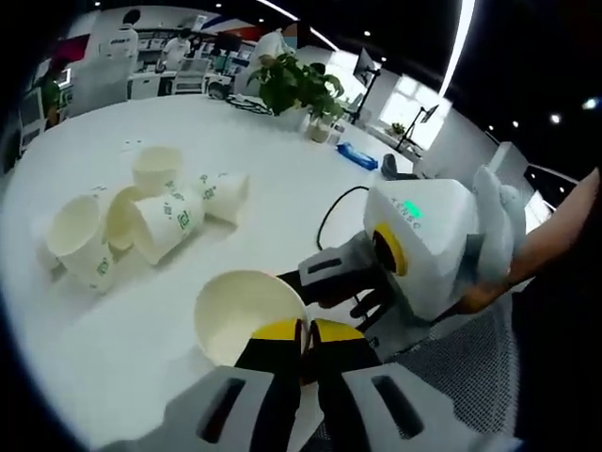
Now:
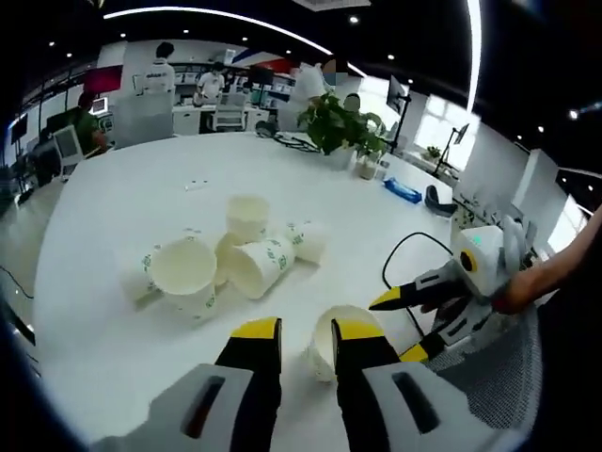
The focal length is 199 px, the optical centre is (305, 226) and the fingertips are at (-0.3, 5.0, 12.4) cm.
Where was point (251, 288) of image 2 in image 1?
[149, 252]
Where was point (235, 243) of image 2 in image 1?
[134, 198]
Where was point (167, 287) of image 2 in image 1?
[56, 250]
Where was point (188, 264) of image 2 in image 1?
[80, 223]
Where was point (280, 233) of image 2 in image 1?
[189, 186]
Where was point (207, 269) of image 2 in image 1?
[91, 227]
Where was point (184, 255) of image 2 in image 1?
[75, 214]
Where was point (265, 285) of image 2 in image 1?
[162, 248]
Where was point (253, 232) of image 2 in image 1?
[157, 184]
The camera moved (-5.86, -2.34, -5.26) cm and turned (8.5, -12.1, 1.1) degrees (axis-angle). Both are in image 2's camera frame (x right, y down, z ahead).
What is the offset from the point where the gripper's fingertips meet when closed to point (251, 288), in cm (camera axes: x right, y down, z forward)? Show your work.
Same point in image 1: (149, 252)
Lens distortion: too large to triangulate
Estimated depth: about 24.3 cm
Right of the camera: about -7.0 cm
Down from the camera: about 8.1 cm
From the fingertips = (right, down, depth) - fingertips = (-7.0, 8.1, 24.3) - (-0.3, 5.0, 12.4) = (-6.7, 3.1, 11.9) cm
Would the fingertips close on that exact spot? no
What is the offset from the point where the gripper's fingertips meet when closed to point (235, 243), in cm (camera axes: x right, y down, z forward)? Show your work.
Same point in image 1: (134, 198)
Lens distortion: too large to triangulate
Estimated depth: about 24.9 cm
Right of the camera: about -9.2 cm
Down from the camera: about 2.2 cm
From the fingertips = (right, down, depth) - fingertips = (-9.2, 2.2, 24.9) - (-0.3, 5.0, 12.4) = (-8.9, -2.8, 12.5) cm
Would the fingertips close on that exact spot? no
